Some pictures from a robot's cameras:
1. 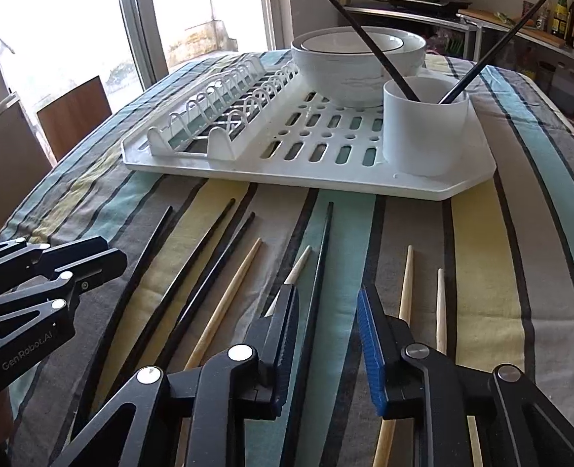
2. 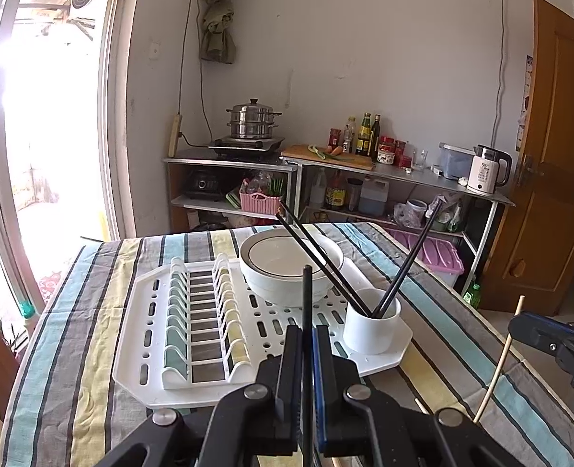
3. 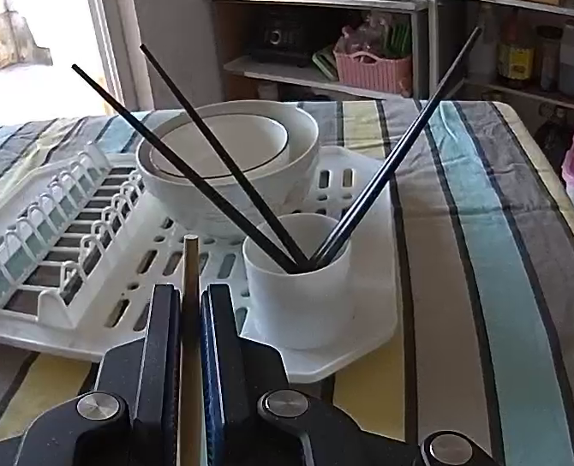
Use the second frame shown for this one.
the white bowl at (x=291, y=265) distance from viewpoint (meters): 0.454
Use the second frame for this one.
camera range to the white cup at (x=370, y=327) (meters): 0.326
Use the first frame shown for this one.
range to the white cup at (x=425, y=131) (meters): 0.186
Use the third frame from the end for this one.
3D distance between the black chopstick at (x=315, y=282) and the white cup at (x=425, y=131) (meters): 0.126
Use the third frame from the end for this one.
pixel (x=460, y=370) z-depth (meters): 0.068
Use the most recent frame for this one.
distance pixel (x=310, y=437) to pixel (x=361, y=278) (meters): 0.303
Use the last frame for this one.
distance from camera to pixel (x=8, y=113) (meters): 2.435
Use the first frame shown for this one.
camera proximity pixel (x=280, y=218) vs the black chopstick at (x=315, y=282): black chopstick at (x=315, y=282)
